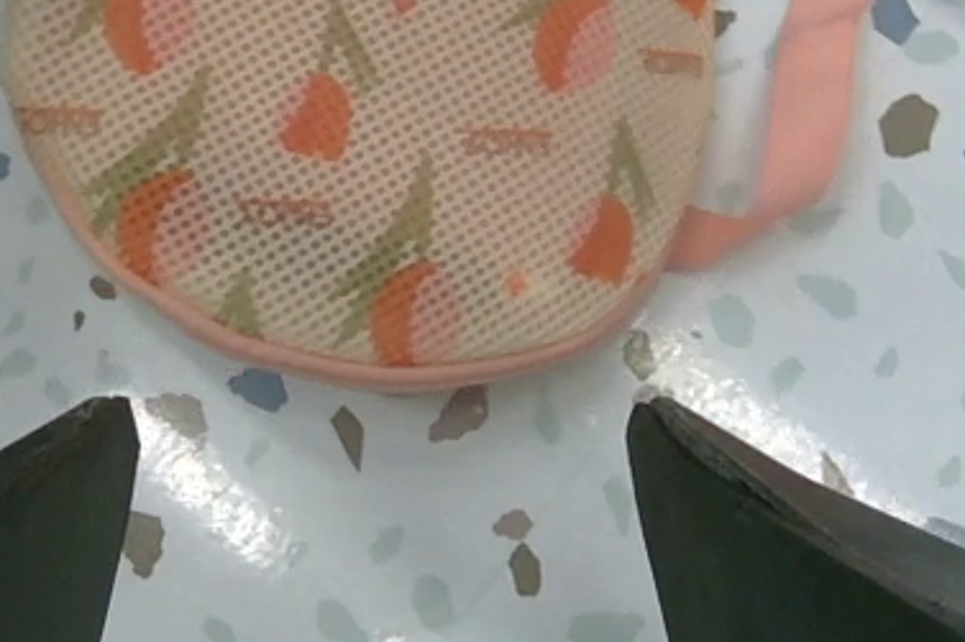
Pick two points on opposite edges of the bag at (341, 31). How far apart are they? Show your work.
True span ≈ 22.7 cm
Opposite edges: (6, 31), (856, 31)
Span in pixels = 856 − 6 = 850 px
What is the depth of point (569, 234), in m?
0.248
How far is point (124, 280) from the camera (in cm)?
23.8
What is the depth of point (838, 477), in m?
0.261
